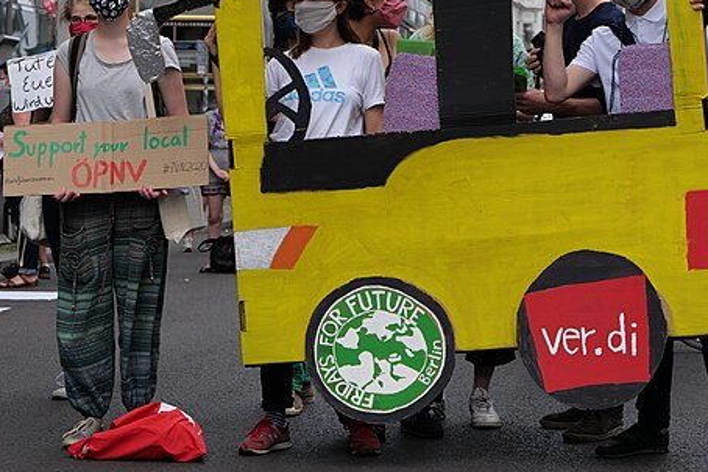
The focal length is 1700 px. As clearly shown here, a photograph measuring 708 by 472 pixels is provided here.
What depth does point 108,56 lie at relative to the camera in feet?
21.4

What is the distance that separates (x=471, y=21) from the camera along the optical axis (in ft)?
19.5

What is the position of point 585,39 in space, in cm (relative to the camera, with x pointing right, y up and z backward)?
(86, 73, -626)

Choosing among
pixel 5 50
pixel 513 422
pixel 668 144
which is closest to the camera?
pixel 668 144

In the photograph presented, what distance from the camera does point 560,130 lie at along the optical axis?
5.94m

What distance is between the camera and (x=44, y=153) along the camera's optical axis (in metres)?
6.37

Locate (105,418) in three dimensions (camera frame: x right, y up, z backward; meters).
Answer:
(-1.05, -0.77, -7.16)

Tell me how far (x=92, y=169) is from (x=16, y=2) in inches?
737

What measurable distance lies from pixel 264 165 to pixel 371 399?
36.6 inches

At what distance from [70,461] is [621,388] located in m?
2.02

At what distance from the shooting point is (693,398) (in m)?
7.80

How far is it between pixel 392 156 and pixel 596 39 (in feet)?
2.81

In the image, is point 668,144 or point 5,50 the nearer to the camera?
point 668,144

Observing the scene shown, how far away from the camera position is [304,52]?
21.1ft

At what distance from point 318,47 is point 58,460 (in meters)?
1.82

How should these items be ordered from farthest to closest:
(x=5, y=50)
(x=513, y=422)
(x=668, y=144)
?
(x=5, y=50), (x=513, y=422), (x=668, y=144)

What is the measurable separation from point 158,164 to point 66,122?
1.41ft

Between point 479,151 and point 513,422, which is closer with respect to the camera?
point 479,151

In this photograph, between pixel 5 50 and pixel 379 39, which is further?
pixel 5 50

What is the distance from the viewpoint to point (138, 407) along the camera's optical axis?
6.60m

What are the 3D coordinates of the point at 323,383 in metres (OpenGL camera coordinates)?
(-0.11, -0.53, -6.13)

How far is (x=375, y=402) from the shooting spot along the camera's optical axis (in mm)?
6147

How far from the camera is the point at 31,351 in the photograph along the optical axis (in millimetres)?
9605
